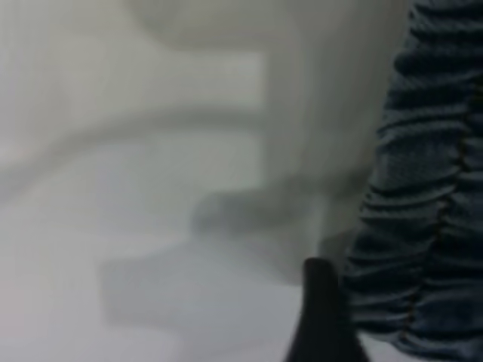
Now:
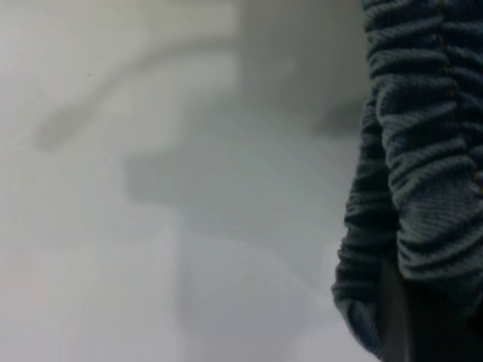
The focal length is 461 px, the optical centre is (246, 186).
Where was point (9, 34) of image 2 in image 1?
out of view
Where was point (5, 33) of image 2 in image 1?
out of view
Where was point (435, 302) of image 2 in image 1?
on the gripper
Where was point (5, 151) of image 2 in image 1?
out of view
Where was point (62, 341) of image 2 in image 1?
out of view
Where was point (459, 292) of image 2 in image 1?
on the gripper
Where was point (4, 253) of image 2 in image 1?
out of view
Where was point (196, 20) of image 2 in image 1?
out of view
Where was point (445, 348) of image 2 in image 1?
on the gripper
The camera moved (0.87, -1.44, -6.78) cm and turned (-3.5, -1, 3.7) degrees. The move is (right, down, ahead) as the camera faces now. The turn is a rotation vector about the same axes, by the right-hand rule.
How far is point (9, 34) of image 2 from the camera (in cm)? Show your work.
In image 1: out of view, so can't triangulate
Depth: about 25.2 cm
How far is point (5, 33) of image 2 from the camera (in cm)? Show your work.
In image 1: out of view, so can't triangulate
Depth: about 25.2 cm
